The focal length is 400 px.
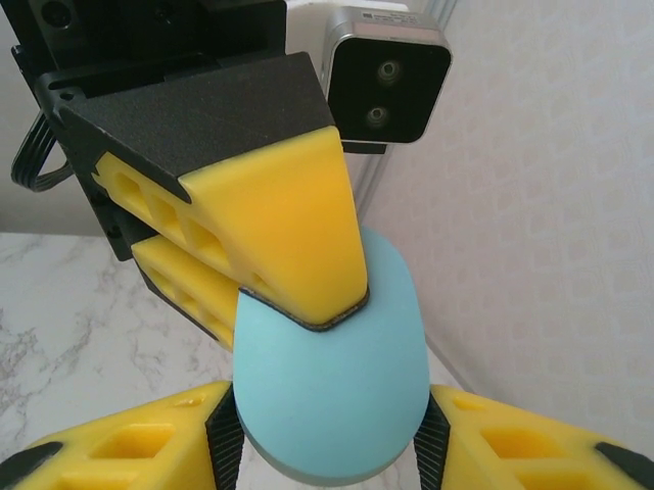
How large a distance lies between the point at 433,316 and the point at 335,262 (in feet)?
2.250

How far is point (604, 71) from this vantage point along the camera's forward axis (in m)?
0.478

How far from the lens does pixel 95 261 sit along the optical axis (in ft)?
1.909

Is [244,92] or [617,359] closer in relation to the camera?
[244,92]

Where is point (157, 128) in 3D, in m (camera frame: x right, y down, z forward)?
(-0.032, -0.022, 0.075)

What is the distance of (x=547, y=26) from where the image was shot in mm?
539

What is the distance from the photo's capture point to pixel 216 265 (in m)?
0.086

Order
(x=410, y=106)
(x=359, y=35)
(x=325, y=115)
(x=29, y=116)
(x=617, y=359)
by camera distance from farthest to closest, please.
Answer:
(x=29, y=116), (x=617, y=359), (x=410, y=106), (x=359, y=35), (x=325, y=115)

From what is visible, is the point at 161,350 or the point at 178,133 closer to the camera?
the point at 178,133

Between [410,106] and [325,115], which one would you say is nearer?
[325,115]

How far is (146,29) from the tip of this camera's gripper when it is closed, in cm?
10.1

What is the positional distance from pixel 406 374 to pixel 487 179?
0.605m

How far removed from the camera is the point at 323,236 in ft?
0.257

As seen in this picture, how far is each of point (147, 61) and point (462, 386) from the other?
2.095ft

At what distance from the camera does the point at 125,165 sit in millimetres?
80

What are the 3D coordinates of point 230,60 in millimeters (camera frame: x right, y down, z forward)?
(-27, -50, 108)

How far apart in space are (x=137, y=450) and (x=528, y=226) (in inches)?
23.20

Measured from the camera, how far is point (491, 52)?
0.620 meters

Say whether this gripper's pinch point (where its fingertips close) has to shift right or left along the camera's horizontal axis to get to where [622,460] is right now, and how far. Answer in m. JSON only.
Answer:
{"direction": "right", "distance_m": 0.043}

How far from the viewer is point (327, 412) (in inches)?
2.96

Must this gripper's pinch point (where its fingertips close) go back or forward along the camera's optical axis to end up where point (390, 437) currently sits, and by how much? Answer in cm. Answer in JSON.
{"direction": "back", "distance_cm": 1.7}

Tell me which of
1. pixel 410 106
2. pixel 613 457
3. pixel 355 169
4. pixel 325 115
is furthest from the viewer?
pixel 355 169

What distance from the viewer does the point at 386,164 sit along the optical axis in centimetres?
84.5

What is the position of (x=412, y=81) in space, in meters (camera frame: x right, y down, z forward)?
(0.030, -0.058, 0.140)

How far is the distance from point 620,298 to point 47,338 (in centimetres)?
66.6

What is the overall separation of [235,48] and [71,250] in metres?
0.595

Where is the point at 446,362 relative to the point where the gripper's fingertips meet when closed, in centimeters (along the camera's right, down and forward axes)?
(19.5, 16.2, 57.3)
